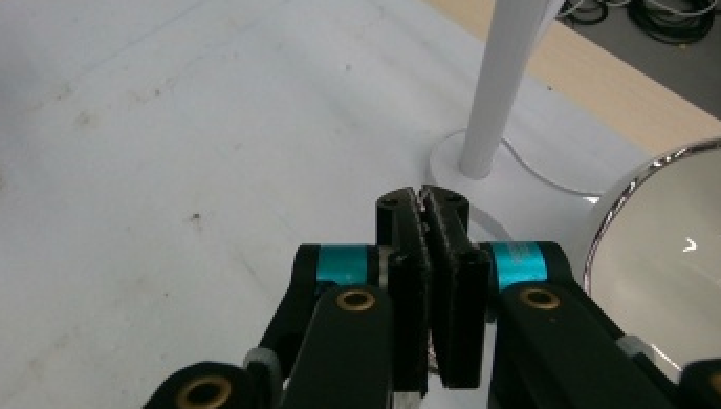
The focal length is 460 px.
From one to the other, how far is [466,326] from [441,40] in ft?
1.024

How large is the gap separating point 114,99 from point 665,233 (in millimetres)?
375

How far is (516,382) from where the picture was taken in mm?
68

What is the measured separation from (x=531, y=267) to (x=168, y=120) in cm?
31.3

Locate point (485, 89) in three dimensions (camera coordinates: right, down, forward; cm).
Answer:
(6.1, -5.6, 22.2)

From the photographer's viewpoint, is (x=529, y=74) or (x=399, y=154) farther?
(x=529, y=74)

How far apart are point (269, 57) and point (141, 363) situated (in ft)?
0.764

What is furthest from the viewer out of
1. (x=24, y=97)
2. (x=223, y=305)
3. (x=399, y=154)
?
(x=24, y=97)

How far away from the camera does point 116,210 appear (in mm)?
302

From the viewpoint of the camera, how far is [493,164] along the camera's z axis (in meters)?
0.286

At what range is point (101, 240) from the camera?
0.293 meters

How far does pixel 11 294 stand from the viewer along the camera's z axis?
0.915ft

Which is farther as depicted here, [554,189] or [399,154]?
[399,154]

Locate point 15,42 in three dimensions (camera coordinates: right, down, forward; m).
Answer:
(-0.286, -0.134, 0.383)

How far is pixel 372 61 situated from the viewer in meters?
0.347

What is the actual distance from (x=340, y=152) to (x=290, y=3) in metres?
0.158

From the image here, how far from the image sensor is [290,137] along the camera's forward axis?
1.048 ft

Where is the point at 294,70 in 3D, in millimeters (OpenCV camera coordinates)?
(-50, -102, 349)

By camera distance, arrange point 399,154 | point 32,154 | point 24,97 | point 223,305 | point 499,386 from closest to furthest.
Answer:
point 499,386 < point 223,305 < point 399,154 < point 32,154 < point 24,97

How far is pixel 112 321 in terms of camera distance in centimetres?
26.7

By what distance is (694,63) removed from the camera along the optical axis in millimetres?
1176

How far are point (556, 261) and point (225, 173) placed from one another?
26.2 centimetres

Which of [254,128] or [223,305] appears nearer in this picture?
[223,305]
